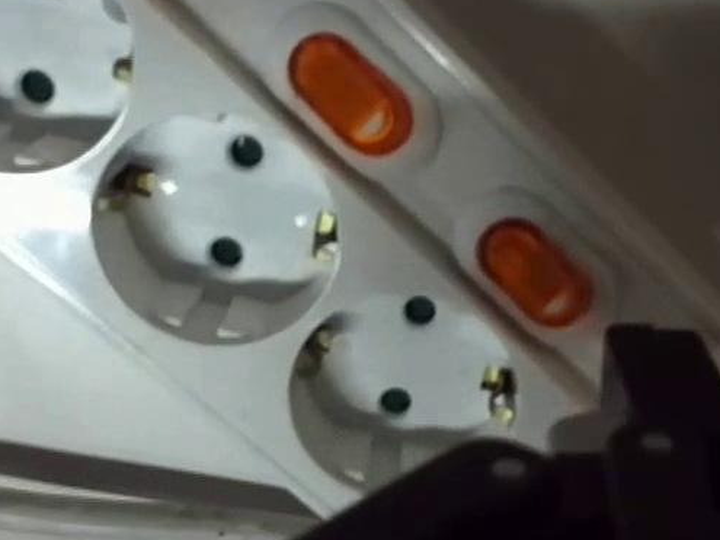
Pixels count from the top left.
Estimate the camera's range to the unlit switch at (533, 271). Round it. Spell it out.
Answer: Seven inches.
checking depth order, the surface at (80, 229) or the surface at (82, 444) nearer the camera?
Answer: The surface at (80, 229).
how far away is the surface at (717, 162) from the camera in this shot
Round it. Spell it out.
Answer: Eight inches.
